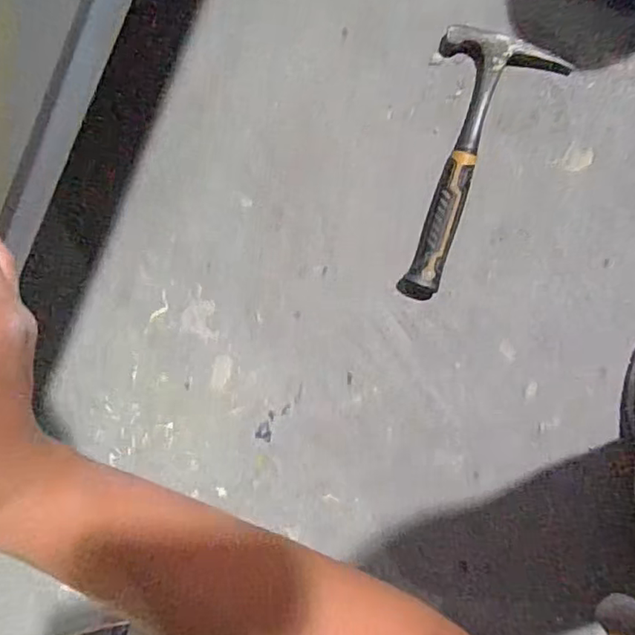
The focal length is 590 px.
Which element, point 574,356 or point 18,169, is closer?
point 18,169

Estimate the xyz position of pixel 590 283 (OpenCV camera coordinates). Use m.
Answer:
(0.279, -0.035, 0.610)

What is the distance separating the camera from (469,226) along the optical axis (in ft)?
2.03

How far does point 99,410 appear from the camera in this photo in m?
0.68

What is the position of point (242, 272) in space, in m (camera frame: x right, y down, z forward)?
(-0.084, -0.050, 0.659)

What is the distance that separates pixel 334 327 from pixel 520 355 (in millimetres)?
196

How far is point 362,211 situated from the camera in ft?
2.11

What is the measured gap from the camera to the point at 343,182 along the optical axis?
2.122 feet

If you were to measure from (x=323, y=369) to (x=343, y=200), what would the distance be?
7.28 inches

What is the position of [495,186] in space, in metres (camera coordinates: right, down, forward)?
(0.183, -0.135, 0.616)

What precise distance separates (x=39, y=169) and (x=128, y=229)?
262mm

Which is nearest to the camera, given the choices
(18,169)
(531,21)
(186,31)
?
(18,169)

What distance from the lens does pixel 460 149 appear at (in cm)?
62.1

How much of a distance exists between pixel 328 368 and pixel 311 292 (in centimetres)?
8.4

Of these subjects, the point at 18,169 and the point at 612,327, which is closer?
the point at 18,169

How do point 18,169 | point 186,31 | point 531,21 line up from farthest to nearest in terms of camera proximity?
point 186,31, point 531,21, point 18,169

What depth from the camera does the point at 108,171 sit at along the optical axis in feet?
2.20

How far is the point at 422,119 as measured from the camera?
631 mm

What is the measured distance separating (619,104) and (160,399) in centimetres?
57.6

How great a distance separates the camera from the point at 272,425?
654 millimetres

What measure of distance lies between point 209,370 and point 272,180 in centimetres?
22.4

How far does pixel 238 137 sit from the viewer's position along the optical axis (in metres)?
0.67

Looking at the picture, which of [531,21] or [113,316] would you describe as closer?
[531,21]
